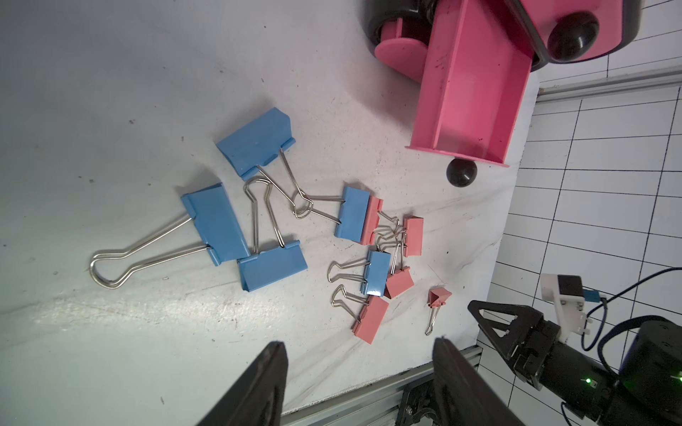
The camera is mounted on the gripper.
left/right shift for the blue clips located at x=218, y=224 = 9.0 cm left.
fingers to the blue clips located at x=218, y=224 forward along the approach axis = 8.0 cm.
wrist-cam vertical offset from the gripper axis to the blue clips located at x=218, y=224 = 0.8 cm up.
